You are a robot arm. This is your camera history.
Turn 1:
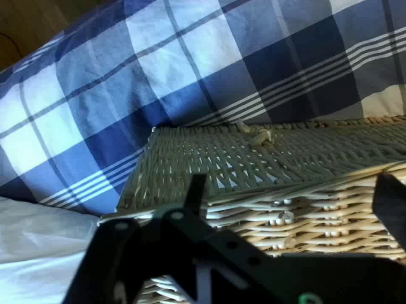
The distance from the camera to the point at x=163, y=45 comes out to 49.5 centimeters.
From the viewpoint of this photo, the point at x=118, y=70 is 51.3 centimeters away.
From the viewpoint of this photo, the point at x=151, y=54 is 50.1 centimeters away.
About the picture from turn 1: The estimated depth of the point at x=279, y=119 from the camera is 52.9 centimeters.
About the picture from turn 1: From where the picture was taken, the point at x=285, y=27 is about 47.4 centimeters away.
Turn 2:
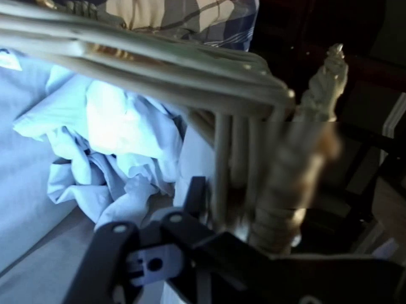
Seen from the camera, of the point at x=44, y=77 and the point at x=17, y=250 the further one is the point at x=17, y=250.
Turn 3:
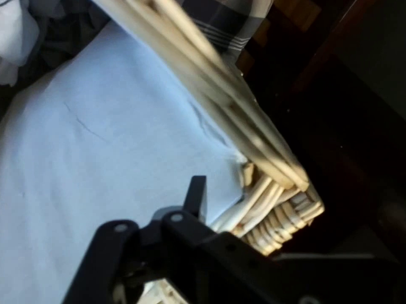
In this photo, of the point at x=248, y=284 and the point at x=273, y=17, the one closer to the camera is the point at x=248, y=284.
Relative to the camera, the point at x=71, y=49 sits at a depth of 60.5 centimeters.
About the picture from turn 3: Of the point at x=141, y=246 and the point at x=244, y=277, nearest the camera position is the point at x=244, y=277.
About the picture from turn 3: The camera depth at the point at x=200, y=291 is 9.9 centimeters.
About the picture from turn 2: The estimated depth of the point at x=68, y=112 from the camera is 39.6 centimeters.
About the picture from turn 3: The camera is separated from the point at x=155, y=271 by 11.7 centimeters.
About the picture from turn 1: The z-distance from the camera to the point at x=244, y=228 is 22.8 centimeters.
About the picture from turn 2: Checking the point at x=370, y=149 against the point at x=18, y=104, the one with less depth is the point at x=18, y=104.
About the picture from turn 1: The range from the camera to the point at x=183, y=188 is 24.5 centimeters.
